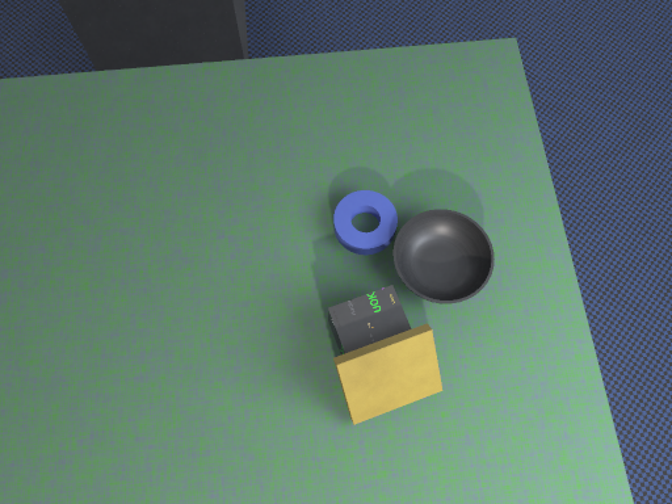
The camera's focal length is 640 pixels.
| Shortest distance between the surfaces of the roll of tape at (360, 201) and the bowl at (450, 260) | 0.9 cm |
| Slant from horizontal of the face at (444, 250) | 0 deg |
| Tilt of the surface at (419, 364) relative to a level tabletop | 52 deg |
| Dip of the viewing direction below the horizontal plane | 69 deg |
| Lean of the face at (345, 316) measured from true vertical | 90 deg |
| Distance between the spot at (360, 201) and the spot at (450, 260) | 11.6 cm |
